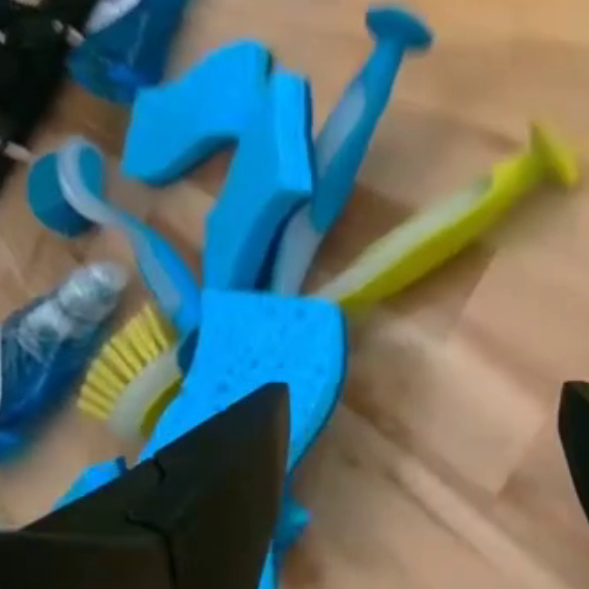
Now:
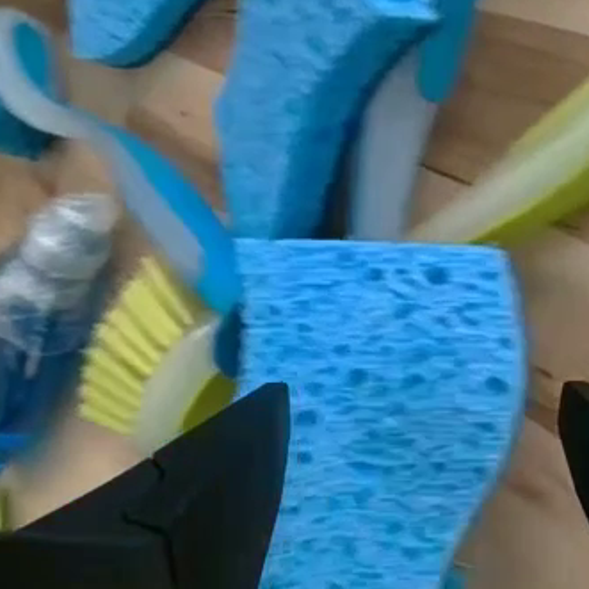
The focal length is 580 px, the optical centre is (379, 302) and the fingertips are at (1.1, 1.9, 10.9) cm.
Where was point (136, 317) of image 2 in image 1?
[130, 342]
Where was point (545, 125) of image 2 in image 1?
[371, 247]
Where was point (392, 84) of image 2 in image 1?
[296, 219]
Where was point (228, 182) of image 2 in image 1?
[206, 264]
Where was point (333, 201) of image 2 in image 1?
[262, 281]
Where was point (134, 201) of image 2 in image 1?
[144, 268]
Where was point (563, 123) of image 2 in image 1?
[378, 247]
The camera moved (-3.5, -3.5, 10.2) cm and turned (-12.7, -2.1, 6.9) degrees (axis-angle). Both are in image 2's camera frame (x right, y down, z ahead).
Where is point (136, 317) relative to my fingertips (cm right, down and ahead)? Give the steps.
Same point in image 1: (130, 342)
Lens distortion: small
Corrected for the turn = (130, 342) rotated by (12.7, 2.1, -6.9) degrees = (153, 242)
Parallax in y = 242 − 317 = -75 px
Pixels from centre = 242 − 302 = -60 px
Depth = (focal length × move down − pixels from centre × move ahead) / parallax = (580 × (-3.5) − (-60) × 10.2) / (-75) = (-2030 − (-612)) / (-75) = -1418 / (-75) = 18.9 cm
Right of the camera = (x − centre x) × depth / focal length = (136 − 379) × 18.9 / 580 = -7.9 cm
Down from the camera = (y − centre y) × depth / focal length = (317 − 302) × 18.9 / 580 = 0.5 cm
Offset = (right, down, depth) − fingertips = (-7.9, 0.5, 18.9) − (1.1, 1.9, 10.9) = (-9.0, -1.4, 8.0) cm
Between the fingers? no
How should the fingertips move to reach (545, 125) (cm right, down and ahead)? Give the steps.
Same point in image 1: (371, 247)
Lens distortion: small
Corrected for the turn = (371, 247) rotated by (12.7, 2.1, -6.9) degrees = (378, 113)
Parallax in x = 378 − 545 = -167 px
Pixels from centre = 378 − 379 = -1 px
Depth = (focal length × move right − pixels from centre × move ahead) / parallax = (580 × (-3.5) − (-1) × 10.2) / (-167) = (-2030 − (-10.2)) / (-167) = -2019.8 / (-167) = 12.1 cm
Right of the camera = (x − centre x) × depth / focal length = (545 − 379) × 12.1 / 580 = 3.5 cm
Down from the camera = (y − centre y) × depth / focal length = (125 − 302) × 12.1 / 580 = -3.7 cm
Offset = (right, down, depth) − fingertips = (3.5, -3.7, 12.1) − (1.1, 1.9, 10.9) = (2.4, -5.6, 1.2) cm
Between the fingers? no
